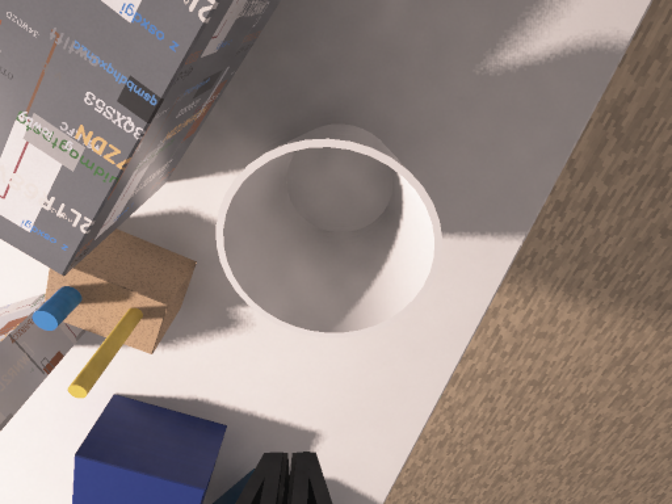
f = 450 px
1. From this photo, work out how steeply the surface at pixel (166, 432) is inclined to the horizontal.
about 90 degrees
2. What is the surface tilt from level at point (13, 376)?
about 90 degrees
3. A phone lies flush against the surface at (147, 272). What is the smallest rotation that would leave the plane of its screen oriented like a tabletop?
about 90 degrees
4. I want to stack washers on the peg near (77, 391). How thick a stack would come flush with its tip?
about 5.6 cm
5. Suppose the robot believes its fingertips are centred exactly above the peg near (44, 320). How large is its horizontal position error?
about 15.2 cm
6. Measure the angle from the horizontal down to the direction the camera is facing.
about 60 degrees
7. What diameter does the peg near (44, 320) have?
about 1.2 cm
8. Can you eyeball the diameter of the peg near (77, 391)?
about 0.8 cm
